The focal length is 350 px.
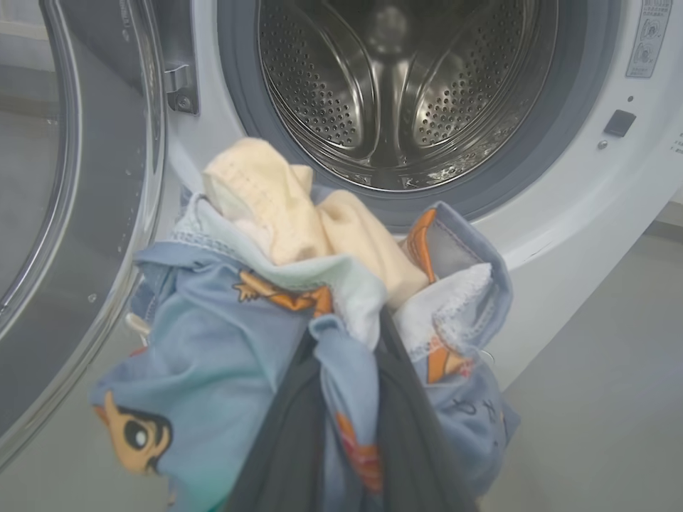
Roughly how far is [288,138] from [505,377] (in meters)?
0.474

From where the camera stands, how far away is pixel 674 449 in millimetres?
543

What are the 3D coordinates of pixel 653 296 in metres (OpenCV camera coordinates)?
(0.848, 0.111, 0.890)

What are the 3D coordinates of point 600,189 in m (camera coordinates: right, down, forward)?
(0.267, -0.068, 0.342)

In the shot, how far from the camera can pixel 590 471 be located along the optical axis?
0.502 m

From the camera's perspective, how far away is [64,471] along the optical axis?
0.423 metres

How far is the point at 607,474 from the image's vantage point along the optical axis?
50.0 cm

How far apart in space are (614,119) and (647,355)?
674 mm

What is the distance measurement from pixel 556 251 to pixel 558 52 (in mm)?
202

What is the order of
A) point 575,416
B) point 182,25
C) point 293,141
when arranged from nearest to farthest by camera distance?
point 182,25, point 293,141, point 575,416

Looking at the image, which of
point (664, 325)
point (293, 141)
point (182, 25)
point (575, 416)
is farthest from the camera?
point (664, 325)

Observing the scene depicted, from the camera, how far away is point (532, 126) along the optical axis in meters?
0.334

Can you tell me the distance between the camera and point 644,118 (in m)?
0.297

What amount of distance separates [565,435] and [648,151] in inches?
18.29

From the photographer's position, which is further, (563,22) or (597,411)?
(597,411)

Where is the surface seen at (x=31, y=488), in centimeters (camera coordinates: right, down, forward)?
(-35.9, 27.0, 40.2)

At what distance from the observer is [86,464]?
0.434 m

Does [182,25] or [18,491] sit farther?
[18,491]

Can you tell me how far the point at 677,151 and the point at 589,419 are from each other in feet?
1.577

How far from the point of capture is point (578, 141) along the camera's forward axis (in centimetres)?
31.9

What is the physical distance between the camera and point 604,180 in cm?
33.7

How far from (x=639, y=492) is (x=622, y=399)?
17.6 cm

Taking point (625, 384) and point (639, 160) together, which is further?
point (625, 384)
